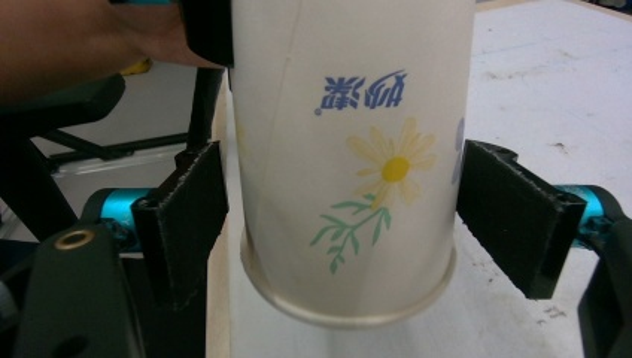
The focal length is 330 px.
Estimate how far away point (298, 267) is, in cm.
8.7
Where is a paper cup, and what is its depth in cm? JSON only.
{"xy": [349, 73], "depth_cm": 6.7}
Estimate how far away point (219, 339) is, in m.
0.17
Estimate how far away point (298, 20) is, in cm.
6.4
